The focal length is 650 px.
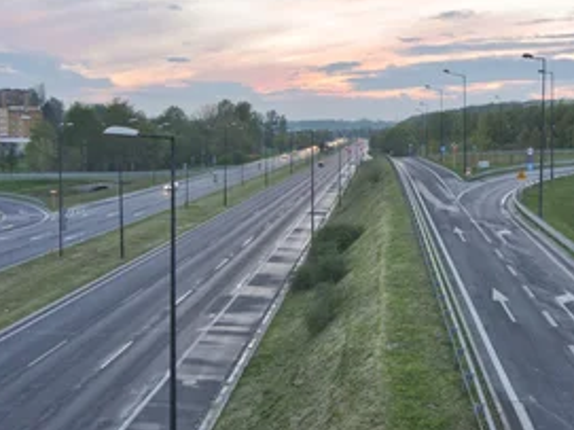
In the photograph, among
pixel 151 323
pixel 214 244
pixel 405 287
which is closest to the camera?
pixel 405 287

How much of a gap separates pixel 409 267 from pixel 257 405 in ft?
35.3

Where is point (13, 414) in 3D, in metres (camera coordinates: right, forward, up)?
(-8.99, 24.55, -6.64)

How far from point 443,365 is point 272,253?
3055 centimetres

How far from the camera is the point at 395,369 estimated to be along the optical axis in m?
19.8

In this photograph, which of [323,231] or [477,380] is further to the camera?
[323,231]

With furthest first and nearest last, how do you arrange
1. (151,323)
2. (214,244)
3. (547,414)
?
1. (214,244)
2. (151,323)
3. (547,414)

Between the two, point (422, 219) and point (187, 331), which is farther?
point (422, 219)

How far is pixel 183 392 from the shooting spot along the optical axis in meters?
26.2

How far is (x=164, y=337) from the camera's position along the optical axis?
31501 mm

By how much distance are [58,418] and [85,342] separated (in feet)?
24.4

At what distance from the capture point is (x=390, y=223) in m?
43.2

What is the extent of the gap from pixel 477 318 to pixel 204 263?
25.8 metres

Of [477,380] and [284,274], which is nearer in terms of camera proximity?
[477,380]

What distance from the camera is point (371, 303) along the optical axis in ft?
89.6

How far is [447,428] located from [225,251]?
117 feet

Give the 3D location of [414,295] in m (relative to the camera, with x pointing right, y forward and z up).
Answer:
(5.37, 27.07, -3.37)

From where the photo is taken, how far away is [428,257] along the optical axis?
3350 cm

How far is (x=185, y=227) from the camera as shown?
61341 millimetres

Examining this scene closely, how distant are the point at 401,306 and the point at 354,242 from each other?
19543 mm

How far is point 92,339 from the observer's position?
3158cm

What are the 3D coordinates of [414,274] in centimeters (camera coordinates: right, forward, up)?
(602, 3033, -279)

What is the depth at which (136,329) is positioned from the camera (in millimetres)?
32862
